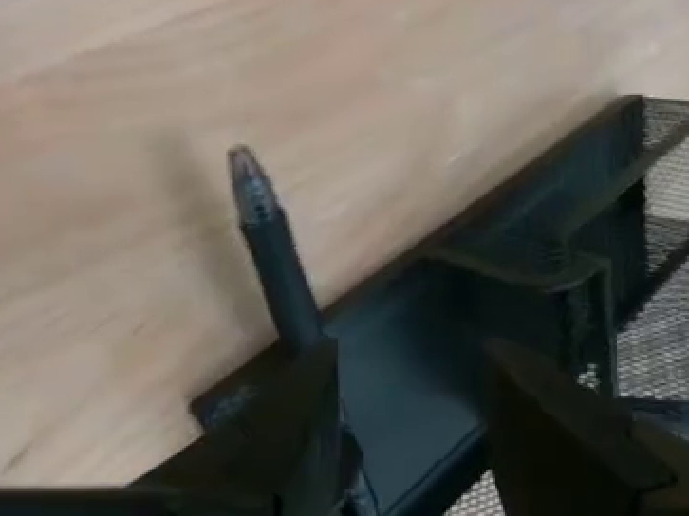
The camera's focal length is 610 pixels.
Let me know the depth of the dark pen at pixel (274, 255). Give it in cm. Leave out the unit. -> 13.8
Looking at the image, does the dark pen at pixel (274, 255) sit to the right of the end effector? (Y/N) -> N
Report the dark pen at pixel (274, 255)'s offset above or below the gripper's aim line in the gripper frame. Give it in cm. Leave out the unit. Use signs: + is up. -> 0.8
